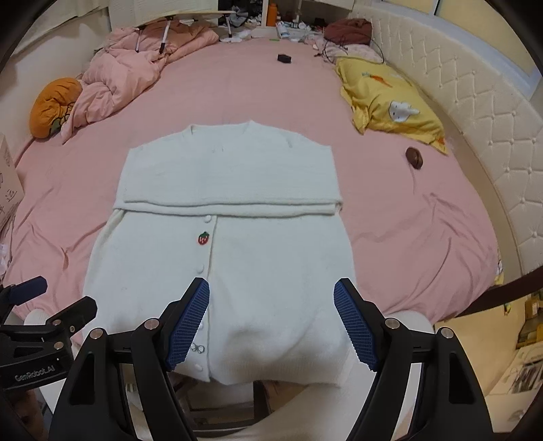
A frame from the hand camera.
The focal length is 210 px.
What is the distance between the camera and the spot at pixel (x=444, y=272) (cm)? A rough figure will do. Looks like 32 cm.
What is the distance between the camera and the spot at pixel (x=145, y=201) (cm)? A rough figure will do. Looks like 35 cm.
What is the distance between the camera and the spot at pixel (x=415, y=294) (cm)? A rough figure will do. Looks like 29 cm.
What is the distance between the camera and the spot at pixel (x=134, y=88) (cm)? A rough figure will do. Looks like 52 cm.
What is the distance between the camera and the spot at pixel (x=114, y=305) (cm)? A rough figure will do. Looks like 26 cm.
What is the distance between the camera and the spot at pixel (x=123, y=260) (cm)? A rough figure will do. Looks like 30 cm.
